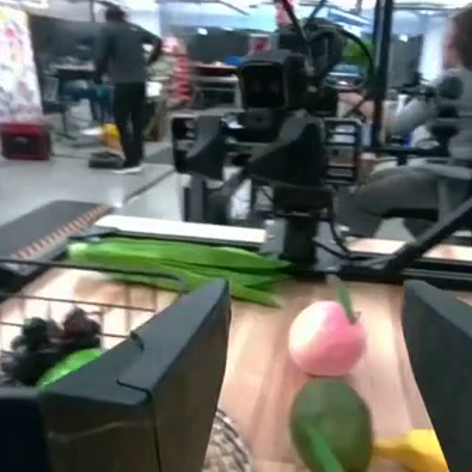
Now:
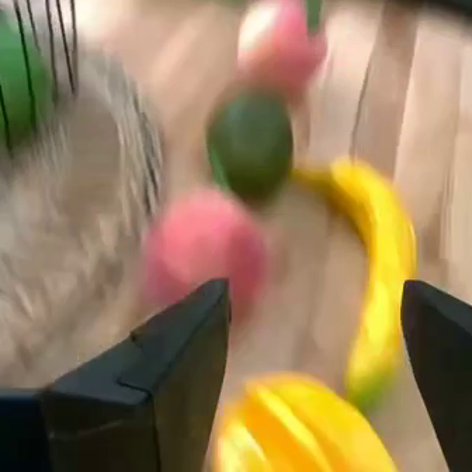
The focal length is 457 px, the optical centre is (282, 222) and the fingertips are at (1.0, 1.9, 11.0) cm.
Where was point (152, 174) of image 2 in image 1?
[240, 466]
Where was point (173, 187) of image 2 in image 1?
out of view
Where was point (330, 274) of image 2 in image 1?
out of view
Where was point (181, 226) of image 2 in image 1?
out of view
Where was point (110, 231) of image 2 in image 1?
out of view
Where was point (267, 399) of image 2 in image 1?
out of view
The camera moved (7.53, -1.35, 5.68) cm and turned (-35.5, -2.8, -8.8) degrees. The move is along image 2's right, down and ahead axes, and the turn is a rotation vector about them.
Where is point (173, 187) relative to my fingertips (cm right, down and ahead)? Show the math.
Same point in image 1: out of view, so can't triangulate
Estimated depth ≈ 34.5 cm
Right of the camera = (x − centre x) × depth / focal length = (173 − 282) × 34.5 / 457 = -8.2 cm
Down from the camera = (y − centre y) × depth / focal length = (187 − 222) × 34.5 / 457 = -2.6 cm
Offset = (right, down, depth) − fingertips = (-8.2, -2.6, 34.5) − (1.0, 1.9, 11.0) = (-9.2, -4.5, 23.5) cm
If I closed now, would that point be between the fingertips? no
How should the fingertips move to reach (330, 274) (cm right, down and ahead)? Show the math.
Same point in image 1: out of view, so can't triangulate
Estimated depth ≈ 32.3 cm
Right of the camera = (x − centre x) × depth / focal length = (330 − 282) × 32.3 / 457 = 3.4 cm
Down from the camera = (y − centre y) × depth / focal length = (274 − 222) × 32.3 / 457 = 3.7 cm
Offset = (right, down, depth) − fingertips = (3.4, 3.7, 32.3) − (1.0, 1.9, 11.0) = (2.4, 1.8, 21.3) cm
If I closed now, would that point be between the fingertips? no
